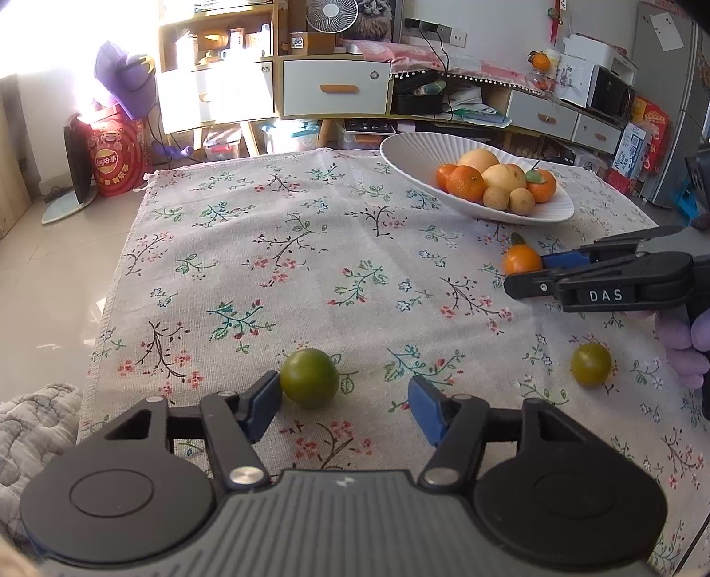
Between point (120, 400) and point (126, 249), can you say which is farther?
point (126, 249)

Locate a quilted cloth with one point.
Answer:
(31, 412)

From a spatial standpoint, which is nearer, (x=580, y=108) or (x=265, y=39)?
(x=265, y=39)

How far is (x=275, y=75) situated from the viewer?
0.85 m

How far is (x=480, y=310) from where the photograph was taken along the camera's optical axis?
0.21 m

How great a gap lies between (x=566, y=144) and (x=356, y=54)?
120.4 cm

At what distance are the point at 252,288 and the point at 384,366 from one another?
0.326ft

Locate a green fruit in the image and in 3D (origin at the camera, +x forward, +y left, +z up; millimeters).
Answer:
[309,377], at (146, 16, -34)

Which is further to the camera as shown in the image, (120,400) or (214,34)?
(214,34)

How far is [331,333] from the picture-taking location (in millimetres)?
191

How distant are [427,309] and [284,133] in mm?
1086

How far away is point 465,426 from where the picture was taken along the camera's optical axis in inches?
3.24

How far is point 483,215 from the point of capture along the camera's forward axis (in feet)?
0.82

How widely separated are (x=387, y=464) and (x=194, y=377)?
10.8cm

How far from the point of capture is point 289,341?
18.5 centimetres

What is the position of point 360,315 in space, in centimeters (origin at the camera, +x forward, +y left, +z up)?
(20.3, -1.0, -0.8)

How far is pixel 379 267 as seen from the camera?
0.778 feet

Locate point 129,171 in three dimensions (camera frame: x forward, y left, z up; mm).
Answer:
(956, 791, 483)

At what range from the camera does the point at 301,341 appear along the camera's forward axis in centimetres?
18.6
